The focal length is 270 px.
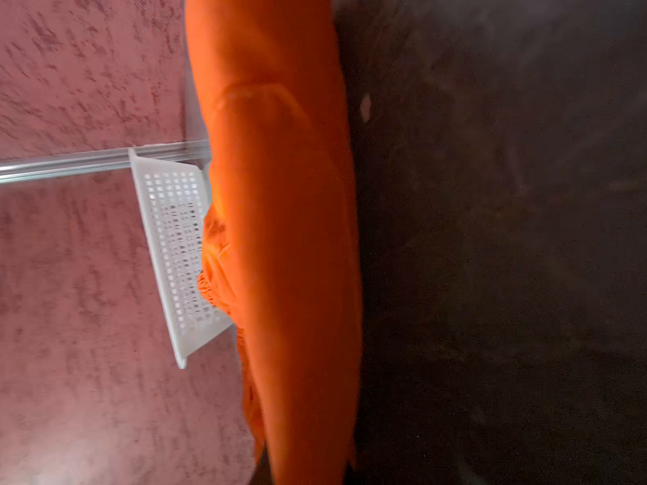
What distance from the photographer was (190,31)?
67 millimetres

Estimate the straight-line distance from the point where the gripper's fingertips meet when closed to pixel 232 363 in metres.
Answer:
0.72

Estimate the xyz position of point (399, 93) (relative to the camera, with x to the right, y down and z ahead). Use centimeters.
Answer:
(2.0, -3.8, 7.6)

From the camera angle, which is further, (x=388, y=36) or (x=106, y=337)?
(x=106, y=337)

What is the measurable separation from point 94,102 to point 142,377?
571mm

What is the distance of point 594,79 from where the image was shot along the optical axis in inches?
1.82

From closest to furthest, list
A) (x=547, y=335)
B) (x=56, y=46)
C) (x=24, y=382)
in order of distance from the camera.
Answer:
(x=547, y=335) < (x=56, y=46) < (x=24, y=382)

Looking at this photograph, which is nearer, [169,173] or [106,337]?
[169,173]

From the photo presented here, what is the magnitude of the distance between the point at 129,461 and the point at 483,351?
840mm

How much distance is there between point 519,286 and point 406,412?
0.07 metres

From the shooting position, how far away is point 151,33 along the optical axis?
366 millimetres

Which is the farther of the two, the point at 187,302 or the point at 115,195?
the point at 115,195

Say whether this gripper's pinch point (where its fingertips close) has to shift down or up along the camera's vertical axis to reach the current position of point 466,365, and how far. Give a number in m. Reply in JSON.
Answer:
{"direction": "up", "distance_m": 0.017}

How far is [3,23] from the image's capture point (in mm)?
281

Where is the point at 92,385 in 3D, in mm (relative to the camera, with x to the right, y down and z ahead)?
(-529, 306, 578)

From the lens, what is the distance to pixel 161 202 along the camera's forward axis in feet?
1.39

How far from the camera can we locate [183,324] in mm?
419

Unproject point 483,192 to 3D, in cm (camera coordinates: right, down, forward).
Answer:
(3.5, -1.1, 6.4)

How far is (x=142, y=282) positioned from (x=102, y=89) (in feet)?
1.36

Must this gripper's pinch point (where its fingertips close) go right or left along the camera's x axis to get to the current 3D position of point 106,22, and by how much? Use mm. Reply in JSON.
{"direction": "left", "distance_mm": 277}

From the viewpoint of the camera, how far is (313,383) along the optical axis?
0.224ft

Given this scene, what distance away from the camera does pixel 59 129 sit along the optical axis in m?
0.48

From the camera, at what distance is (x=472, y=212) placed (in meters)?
0.07

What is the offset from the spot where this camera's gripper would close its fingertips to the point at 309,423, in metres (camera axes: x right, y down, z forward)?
(0.007, -0.007, -0.027)

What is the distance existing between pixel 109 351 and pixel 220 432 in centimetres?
33.4

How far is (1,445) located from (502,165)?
0.91 meters

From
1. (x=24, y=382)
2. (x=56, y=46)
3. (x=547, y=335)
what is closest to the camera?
(x=547, y=335)
